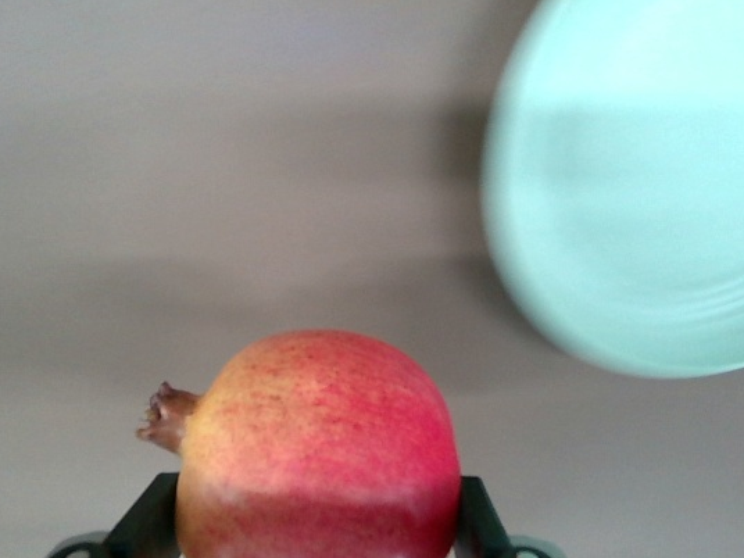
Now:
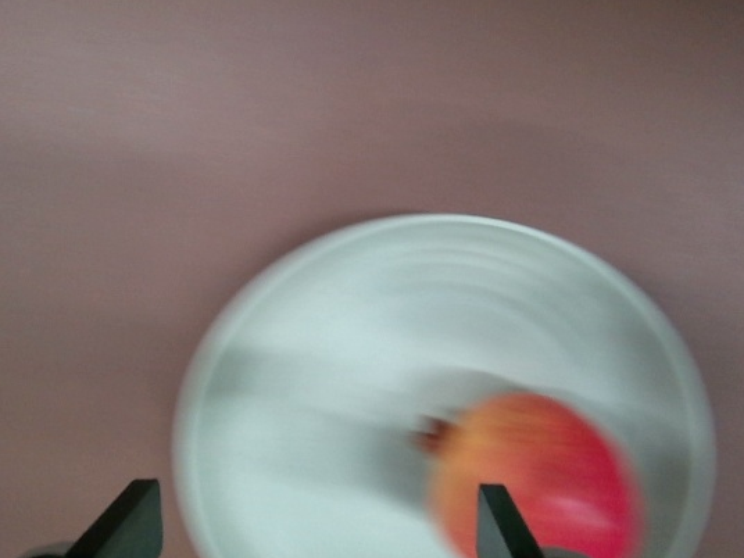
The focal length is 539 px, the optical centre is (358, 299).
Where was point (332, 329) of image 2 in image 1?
[614, 28]
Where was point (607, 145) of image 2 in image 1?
out of view
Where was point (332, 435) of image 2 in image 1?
[611, 152]
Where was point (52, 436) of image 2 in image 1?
[314, 228]
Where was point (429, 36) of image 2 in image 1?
out of view
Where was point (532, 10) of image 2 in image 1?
out of view
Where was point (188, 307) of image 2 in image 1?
[447, 43]
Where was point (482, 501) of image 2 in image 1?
on the gripper
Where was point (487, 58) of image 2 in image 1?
out of view
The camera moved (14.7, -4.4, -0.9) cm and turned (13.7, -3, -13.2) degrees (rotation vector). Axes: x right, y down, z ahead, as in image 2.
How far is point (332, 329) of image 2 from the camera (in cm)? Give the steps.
Match in image 1: (614, 28)
Lens distortion: small
Corrected for the turn = (614, 28) rotated by (-13.7, 3, 13.2) degrees = (668, 232)
Disparity in x = 668 − 332 = 336 px
Pixels from centre = 668 − 358 = 310 px
Depth = (focal length × move right − pixels from centre × move ahead) / disparity = (539 × 14.7 − 310 × (-0.9)) / 336 = (7923.3 − (-279)) / 336 = 8202.3 / 336 = 24.4 cm
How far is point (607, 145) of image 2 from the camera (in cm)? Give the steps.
Match in image 1: out of view, so can't triangulate
Depth ≈ 22.8 cm
